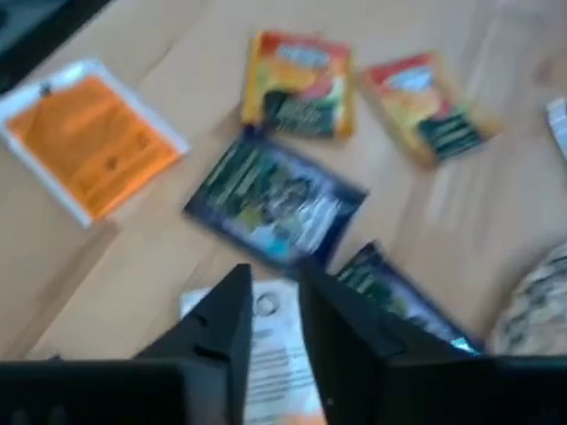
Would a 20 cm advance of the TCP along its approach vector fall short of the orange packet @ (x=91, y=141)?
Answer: no
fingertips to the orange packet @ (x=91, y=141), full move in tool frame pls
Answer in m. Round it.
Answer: left: 0.09, up: 0.02 and forward: 0.10
